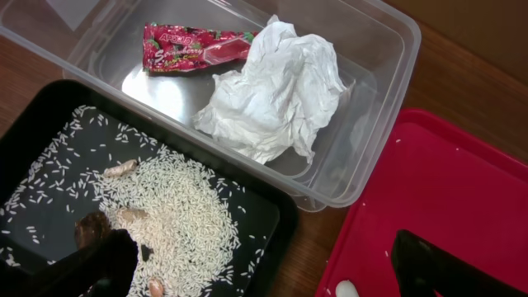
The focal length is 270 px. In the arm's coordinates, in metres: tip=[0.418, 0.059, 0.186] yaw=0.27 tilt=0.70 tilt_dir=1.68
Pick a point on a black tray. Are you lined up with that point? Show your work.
Black tray: pixel (268, 222)
Where the gripper would land if it went straight down: (238, 222)
Offset right in the image ~ 0.032 m
Offset up in the image ~ 0.000 m
Image right, in the arm's axes = (cos(yaw), sin(yaw)) = (cos(0.27), sin(0.27)) = (0.964, 0.267)
Image up, in the arm's axes = (-sin(yaw), cos(yaw)) = (-0.267, 0.964)
Move = offset right * image right + offset up * image up = 0.032 * (0.964, 0.267) + 0.000 * (-0.267, 0.964) = (0.031, 0.009) m
Goal = tip + move = (0.418, 0.059) + (0.031, 0.009) = (0.449, 0.068) m
Distance to move = sqrt(0.031**2 + 0.009**2) = 0.032 m
Lined up (within 0.02 m)? 0.032 >= 0.02, so no
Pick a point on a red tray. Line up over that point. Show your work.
Red tray: pixel (446, 192)
Where the gripper would land if it went straight down: (238, 222)
Offset right in the image ~ 0.248 m
Offset up in the image ~ 0.035 m
Image right, in the arm's axes = (cos(yaw), sin(yaw)) = (cos(0.27), sin(0.27)) = (0.964, 0.267)
Image up, in the arm's axes = (-sin(yaw), cos(yaw)) = (-0.267, 0.964)
Move = offset right * image right + offset up * image up = 0.248 * (0.964, 0.267) + 0.035 * (-0.267, 0.964) = (0.230, 0.100) m
Goal = tip + move = (0.418, 0.059) + (0.230, 0.100) = (0.648, 0.159) m
Distance to move = sqrt(0.230**2 + 0.100**2) = 0.251 m
Lined up already (within 0.02 m)? 0.251 >= 0.02, so no
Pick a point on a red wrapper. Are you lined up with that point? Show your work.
Red wrapper: pixel (182, 49)
Where the gripper would land if it went straight down: (238, 222)
Offset right in the image ~ -0.070 m
Offset up in the image ~ 0.190 m
Image right, in the arm's axes = (cos(yaw), sin(yaw)) = (cos(0.27), sin(0.27)) = (0.964, 0.267)
Image up, in the arm's axes = (-sin(yaw), cos(yaw)) = (-0.267, 0.964)
Move = offset right * image right + offset up * image up = -0.070 * (0.964, 0.267) + 0.190 * (-0.267, 0.964) = (-0.118, 0.164) m
Goal = tip + move = (0.418, 0.059) + (-0.118, 0.164) = (0.300, 0.223) m
Distance to move = sqrt((-0.118)**2 + 0.164**2) = 0.202 m
Lined up (within 0.02 m)? 0.202 >= 0.02, so no
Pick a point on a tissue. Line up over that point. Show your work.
Tissue: pixel (266, 112)
Where the gripper would land if it went straight down: (238, 222)
Offset right in the image ~ 0.022 m
Offset up in the image ~ 0.107 m
Image right, in the arm's axes = (cos(yaw), sin(yaw)) = (cos(0.27), sin(0.27)) = (0.964, 0.267)
Image up, in the arm's axes = (-sin(yaw), cos(yaw)) = (-0.267, 0.964)
Move = offset right * image right + offset up * image up = 0.022 * (0.964, 0.267) + 0.107 * (-0.267, 0.964) = (-0.007, 0.109) m
Goal = tip + move = (0.418, 0.059) + (-0.007, 0.109) = (0.411, 0.168) m
Distance to move = sqrt((-0.007)**2 + 0.109**2) = 0.109 m
Lined up already (within 0.02 m)? 0.109 >= 0.02, so no
